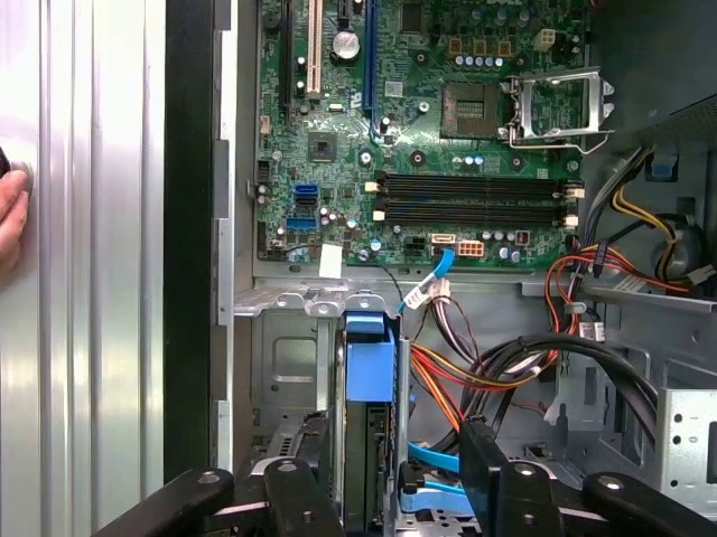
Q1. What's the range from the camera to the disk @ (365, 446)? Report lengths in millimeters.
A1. Depth: 206 millimeters.

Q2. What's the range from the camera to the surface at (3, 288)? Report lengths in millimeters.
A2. Depth: 347 millimeters.

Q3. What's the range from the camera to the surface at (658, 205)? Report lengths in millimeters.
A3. Depth: 354 millimeters.

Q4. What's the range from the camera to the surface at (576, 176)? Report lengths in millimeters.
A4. Depth: 341 millimeters.

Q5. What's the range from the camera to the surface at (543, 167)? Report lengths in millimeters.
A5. Depth: 341 millimeters.

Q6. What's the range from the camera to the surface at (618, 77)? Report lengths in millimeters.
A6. Depth: 308 millimeters.

